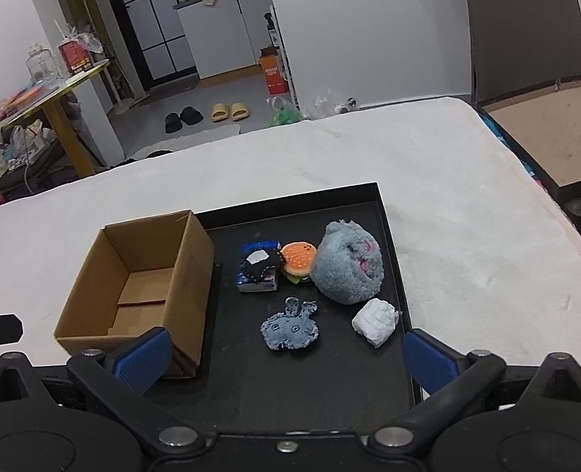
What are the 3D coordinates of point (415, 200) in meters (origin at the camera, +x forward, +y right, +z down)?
(0.534, 0.190, -0.055)

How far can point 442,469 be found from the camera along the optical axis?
4.5 centimetres

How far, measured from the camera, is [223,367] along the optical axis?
1.288 ft

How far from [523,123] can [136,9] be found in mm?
3354

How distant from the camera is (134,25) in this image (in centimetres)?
278.5

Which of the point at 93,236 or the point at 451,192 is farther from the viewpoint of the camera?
the point at 93,236

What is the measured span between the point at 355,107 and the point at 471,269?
144.7cm

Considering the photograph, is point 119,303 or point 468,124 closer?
point 119,303

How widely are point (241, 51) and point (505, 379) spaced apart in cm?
298.9

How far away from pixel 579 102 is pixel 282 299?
2.601 feet

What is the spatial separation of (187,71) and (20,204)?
103.75 inches

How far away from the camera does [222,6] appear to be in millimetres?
2345

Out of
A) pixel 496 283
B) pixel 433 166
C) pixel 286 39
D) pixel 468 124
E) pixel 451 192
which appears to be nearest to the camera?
pixel 496 283

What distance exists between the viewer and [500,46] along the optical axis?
0.689 metres

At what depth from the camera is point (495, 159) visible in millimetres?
554

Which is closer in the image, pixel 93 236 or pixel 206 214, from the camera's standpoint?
pixel 206 214

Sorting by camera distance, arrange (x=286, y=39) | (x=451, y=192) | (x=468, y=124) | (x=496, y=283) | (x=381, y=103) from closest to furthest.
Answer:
1. (x=496, y=283)
2. (x=451, y=192)
3. (x=468, y=124)
4. (x=286, y=39)
5. (x=381, y=103)

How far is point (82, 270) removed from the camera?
41.9cm

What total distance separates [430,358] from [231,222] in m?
0.502

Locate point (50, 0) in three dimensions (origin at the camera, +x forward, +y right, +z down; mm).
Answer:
(1338, -1282, -1276)

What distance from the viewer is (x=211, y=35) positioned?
2518 mm

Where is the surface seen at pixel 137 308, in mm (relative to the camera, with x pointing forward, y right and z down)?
(476, -215, 101)

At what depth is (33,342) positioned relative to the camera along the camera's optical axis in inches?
19.11
